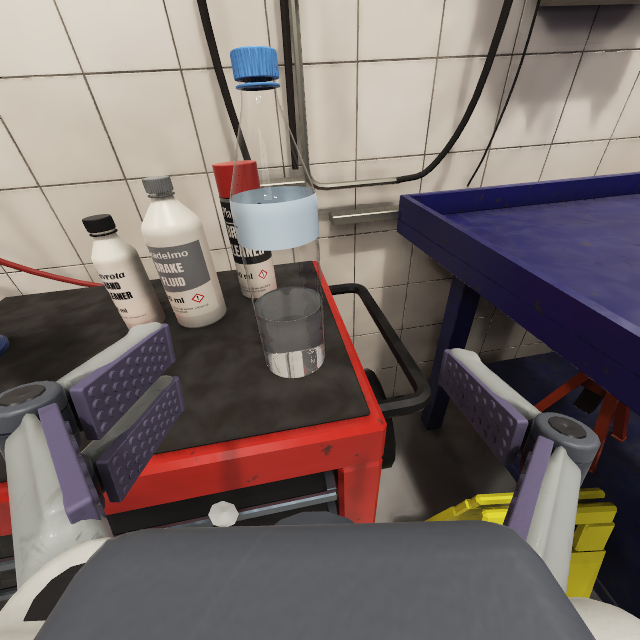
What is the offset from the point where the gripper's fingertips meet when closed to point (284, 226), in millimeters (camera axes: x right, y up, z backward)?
(-26, 101, -111)

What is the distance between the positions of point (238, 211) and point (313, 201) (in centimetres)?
6.6

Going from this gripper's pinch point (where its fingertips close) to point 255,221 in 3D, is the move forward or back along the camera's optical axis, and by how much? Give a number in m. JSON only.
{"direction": "forward", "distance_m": 0.108}

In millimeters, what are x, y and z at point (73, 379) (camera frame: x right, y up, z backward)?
(-71, -17, -81)

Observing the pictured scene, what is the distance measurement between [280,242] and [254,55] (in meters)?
0.127

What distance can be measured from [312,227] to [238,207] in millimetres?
66

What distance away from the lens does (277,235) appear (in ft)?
0.802

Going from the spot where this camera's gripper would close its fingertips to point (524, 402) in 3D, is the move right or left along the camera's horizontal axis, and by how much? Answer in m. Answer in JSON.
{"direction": "right", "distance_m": 0.071}

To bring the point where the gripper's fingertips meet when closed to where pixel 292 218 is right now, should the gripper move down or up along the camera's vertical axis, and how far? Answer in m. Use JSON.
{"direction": "up", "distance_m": 0.108}

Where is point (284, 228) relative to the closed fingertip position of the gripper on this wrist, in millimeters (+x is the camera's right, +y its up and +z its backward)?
(-26, 100, -112)

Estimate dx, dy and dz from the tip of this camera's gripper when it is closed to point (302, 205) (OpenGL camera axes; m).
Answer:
(-0.011, 0.119, -0.111)

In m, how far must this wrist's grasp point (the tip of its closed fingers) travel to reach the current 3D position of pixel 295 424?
0.186

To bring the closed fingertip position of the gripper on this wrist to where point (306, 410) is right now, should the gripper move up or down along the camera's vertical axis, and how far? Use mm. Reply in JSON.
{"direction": "down", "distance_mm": 77}

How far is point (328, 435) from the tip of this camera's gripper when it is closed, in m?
0.188

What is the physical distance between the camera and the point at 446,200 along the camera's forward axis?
76.8 cm

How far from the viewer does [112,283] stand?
396mm

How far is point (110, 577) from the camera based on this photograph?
1.7 cm

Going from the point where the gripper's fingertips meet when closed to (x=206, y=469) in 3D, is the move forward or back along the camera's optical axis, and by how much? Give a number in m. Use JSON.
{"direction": "forward", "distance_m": 0.151}

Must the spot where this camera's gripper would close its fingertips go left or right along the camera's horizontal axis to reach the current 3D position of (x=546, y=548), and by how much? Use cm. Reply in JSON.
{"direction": "right", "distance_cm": 4.7}

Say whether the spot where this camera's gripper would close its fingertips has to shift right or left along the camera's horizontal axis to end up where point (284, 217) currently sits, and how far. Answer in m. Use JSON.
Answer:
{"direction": "left", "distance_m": 0.026}
